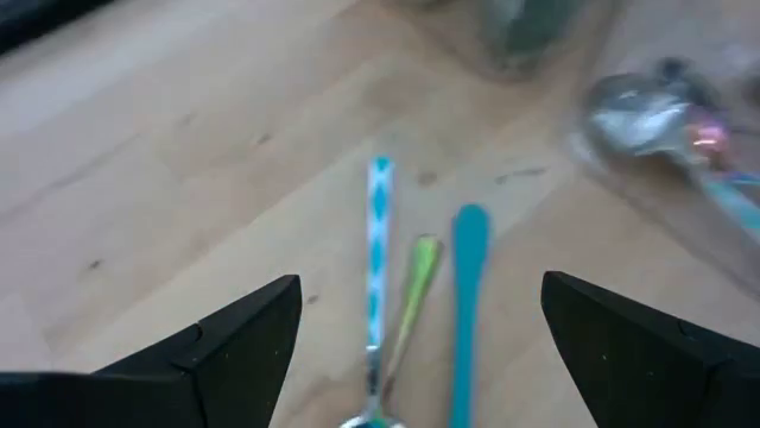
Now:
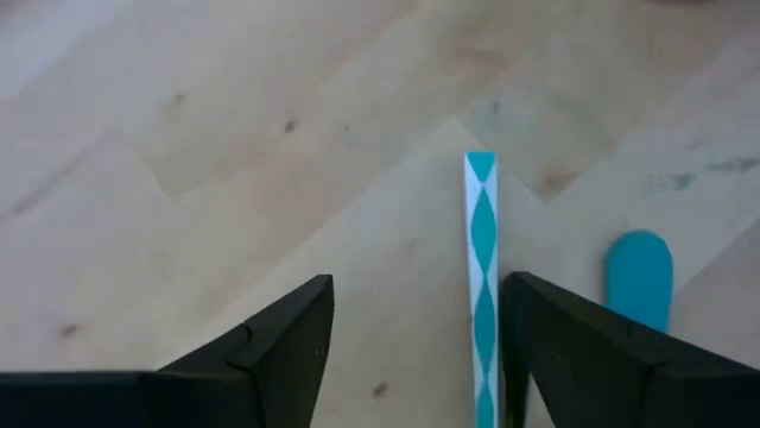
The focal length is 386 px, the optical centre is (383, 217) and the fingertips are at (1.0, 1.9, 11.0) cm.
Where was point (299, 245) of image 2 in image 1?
[263, 211]
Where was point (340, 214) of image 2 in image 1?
[291, 193]
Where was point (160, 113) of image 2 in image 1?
[174, 126]
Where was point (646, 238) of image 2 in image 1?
[474, 208]
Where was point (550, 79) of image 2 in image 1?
[426, 121]
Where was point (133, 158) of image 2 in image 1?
[151, 155]
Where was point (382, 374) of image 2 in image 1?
[315, 289]
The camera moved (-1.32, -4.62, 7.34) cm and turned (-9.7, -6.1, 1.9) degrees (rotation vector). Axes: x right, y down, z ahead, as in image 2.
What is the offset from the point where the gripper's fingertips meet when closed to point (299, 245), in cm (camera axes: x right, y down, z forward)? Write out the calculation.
Match in image 1: (263, 211)
Lens distortion: small
With the camera's turn undone = (263, 211) rotated by (9.7, 6.1, -1.9) degrees = (304, 149)
Parallax in y = 149 - 245 = -96 px
Pixels from centre = 149 - 217 = -68 px
Depth = (focal length * move down - pixels from centre * move ahead) / parallax = (386 * (-4.62) - (-68) * 7.34) / (-96) = (-1783.32 - (-499.12)) / (-96) = -1284.2 / (-96) = 13.4 cm
Right of the camera = (x - centre x) * depth / focal length = (299 - 383) * 13.4 / 386 = -2.9 cm
Down from the camera = (y - centre y) * depth / focal length = (245 - 217) * 13.4 / 386 = 1.0 cm
From the fingertips = (right, down, depth) - fingertips = (-2.9, 1.0, 13.4) - (1.0, 1.9, 11.0) = (-3.9, -0.9, 2.4) cm
Would closing now pinch that exact spot? no
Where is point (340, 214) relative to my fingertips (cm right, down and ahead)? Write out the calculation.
Match in image 1: (291, 193)
Lens distortion: small
With the camera's turn undone = (291, 193) rotated by (9.7, 6.1, -1.9) degrees = (330, 130)
Parallax in y = 130 - 214 = -84 px
Pixels from centre = 130 - 217 = -87 px
Depth = (focal length * move down - pixels from centre * move ahead) / parallax = (386 * (-4.62) - (-87) * 7.34) / (-84) = (-1783.32 - (-638.58)) / (-84) = -1144.74 / (-84) = 13.6 cm
Right of the camera = (x - centre x) * depth / focal length = (340 - 383) * 13.6 / 386 = -1.5 cm
Down from the camera = (y - centre y) * depth / focal length = (214 - 217) * 13.6 / 386 = -0.1 cm
From the fingertips = (right, down, depth) - fingertips = (-1.5, -0.1, 13.6) - (1.0, 1.9, 11.0) = (-2.5, -2.0, 2.6) cm
Would closing now pinch that exact spot? no
